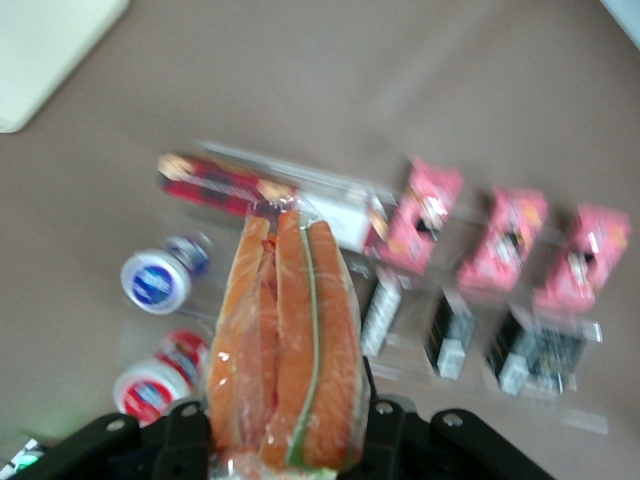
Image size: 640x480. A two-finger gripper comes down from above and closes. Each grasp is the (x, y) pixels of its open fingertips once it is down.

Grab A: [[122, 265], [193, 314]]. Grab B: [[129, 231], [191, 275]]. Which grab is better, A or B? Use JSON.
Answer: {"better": "A", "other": "finger_hits_object"}

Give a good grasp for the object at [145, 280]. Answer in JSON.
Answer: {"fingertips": [[141, 242], [192, 307]]}

